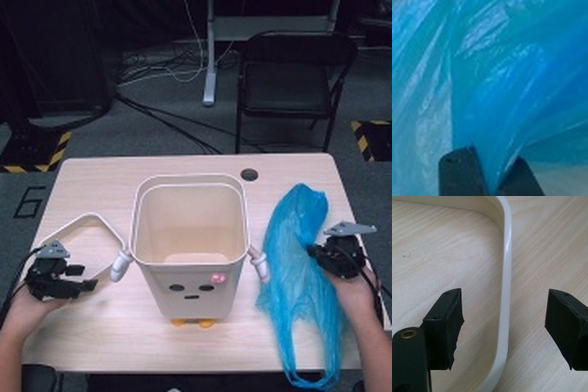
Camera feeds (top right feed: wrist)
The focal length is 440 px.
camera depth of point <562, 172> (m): 0.172
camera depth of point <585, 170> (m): 0.173
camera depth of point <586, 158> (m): 0.170
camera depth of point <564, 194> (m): 0.166
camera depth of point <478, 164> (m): 0.104
